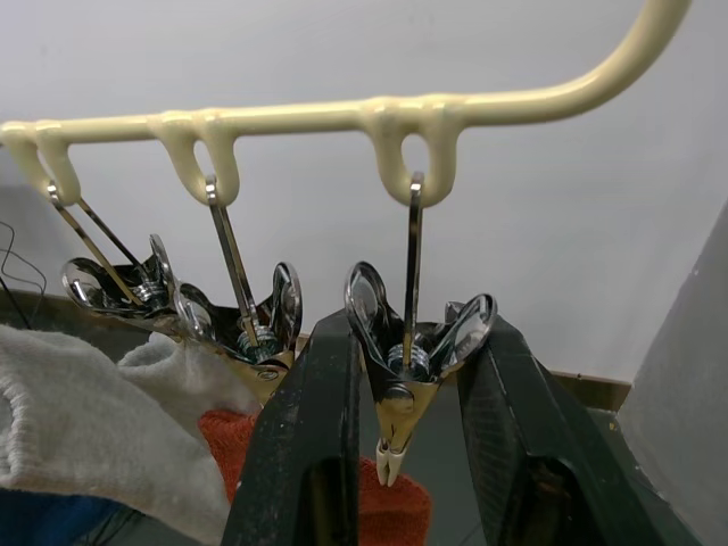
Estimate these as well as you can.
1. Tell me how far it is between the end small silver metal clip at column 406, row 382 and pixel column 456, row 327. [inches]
0.6 in
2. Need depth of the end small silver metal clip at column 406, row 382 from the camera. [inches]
3.4 in
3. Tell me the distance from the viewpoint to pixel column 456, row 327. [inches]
3.3 in
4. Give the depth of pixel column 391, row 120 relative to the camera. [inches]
3.1 in
